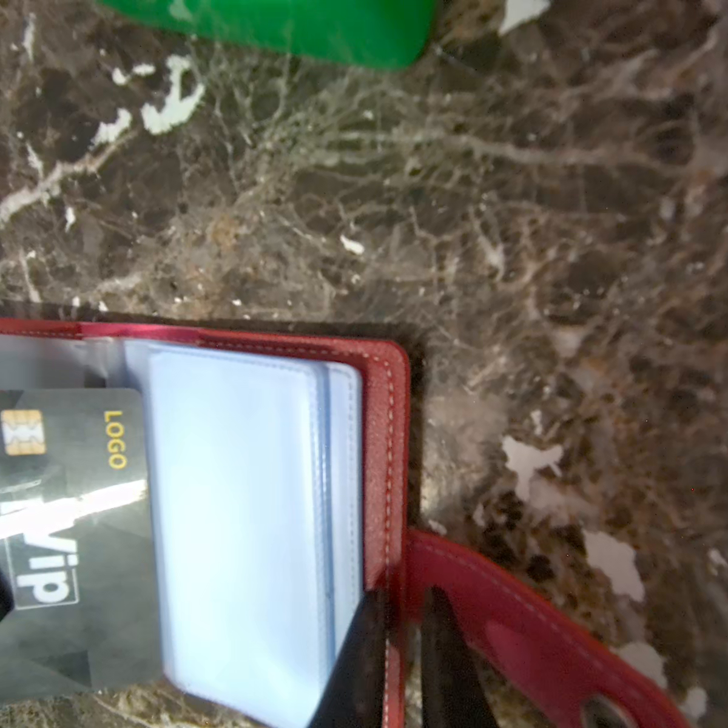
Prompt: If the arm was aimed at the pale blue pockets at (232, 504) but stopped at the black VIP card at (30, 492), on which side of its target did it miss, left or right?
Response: left

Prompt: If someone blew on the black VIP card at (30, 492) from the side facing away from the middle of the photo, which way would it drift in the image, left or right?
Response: right

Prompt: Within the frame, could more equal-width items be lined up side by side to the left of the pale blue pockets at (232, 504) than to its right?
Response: no

